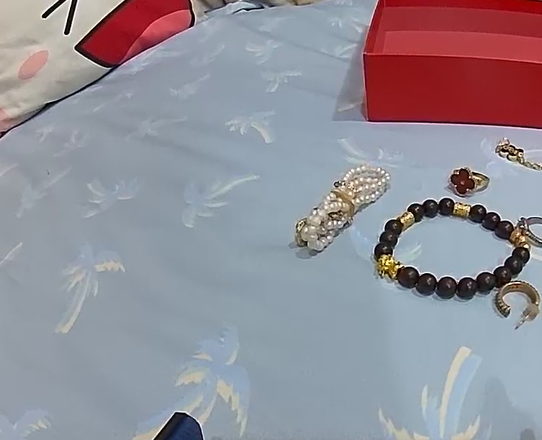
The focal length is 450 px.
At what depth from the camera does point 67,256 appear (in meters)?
0.236

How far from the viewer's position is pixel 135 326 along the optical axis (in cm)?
18.3

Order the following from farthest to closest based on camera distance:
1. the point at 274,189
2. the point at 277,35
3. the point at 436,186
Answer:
1. the point at 277,35
2. the point at 274,189
3. the point at 436,186

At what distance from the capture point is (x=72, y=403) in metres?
0.157

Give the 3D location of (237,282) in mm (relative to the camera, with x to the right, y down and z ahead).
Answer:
(-15, 26, 191)

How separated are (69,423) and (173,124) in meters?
0.250

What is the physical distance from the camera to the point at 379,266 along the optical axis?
178 millimetres

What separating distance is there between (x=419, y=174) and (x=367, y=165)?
30 mm

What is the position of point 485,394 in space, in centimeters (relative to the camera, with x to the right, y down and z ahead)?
(6.9, 5.6, 12.5)

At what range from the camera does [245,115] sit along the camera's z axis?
334 mm

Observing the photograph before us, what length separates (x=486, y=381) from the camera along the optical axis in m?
0.129

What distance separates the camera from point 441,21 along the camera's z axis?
43.6 centimetres

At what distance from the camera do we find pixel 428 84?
0.866 feet

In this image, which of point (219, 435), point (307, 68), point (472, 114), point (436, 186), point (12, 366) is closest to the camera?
point (219, 435)

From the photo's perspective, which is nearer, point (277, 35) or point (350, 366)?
point (350, 366)

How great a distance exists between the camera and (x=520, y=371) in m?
0.128

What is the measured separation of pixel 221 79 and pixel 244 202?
0.221 metres

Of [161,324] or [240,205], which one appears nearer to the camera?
[161,324]

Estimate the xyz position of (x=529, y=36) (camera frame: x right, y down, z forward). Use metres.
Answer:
(0.272, -0.219, 0.412)

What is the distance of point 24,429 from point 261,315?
114 millimetres

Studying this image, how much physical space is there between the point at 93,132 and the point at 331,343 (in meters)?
0.314

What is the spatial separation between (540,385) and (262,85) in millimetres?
329

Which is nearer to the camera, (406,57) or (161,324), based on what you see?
(161,324)
